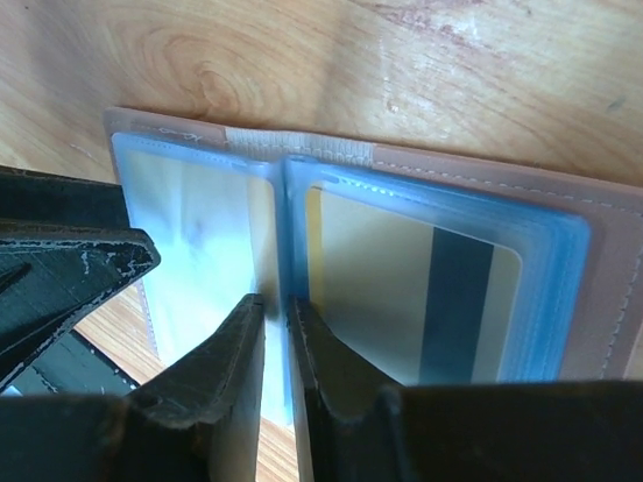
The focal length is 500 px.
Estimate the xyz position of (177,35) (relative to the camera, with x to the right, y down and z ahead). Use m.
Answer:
(-0.040, -0.057, 0.137)

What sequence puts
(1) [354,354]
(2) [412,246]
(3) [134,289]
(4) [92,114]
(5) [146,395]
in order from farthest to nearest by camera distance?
(3) [134,289] > (4) [92,114] > (2) [412,246] > (1) [354,354] > (5) [146,395]

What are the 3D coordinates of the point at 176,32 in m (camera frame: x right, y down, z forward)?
(-0.040, -0.058, 0.136)

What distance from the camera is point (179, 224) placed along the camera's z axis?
0.517 feet

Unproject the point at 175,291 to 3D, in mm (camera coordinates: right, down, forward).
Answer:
(-53, 18, 177)

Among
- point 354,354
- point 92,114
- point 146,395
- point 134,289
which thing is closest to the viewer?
point 146,395

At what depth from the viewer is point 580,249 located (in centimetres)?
10.2

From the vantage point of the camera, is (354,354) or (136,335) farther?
(136,335)

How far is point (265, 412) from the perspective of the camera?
0.178 m

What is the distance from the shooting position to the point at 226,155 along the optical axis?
13.8 centimetres

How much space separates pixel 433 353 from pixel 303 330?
0.037 meters

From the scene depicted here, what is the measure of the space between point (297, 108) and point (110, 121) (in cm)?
7.9

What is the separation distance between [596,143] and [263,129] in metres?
0.077

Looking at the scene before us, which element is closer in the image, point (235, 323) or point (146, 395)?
point (146, 395)

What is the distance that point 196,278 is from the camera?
0.165 metres

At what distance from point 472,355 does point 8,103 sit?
203 mm

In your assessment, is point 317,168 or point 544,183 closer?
point 544,183

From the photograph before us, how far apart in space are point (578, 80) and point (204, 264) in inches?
4.44

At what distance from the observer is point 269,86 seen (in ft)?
0.418

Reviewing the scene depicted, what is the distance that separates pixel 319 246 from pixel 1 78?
0.160m

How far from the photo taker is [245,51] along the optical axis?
0.127 meters

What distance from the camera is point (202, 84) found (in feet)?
0.457

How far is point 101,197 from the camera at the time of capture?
156mm
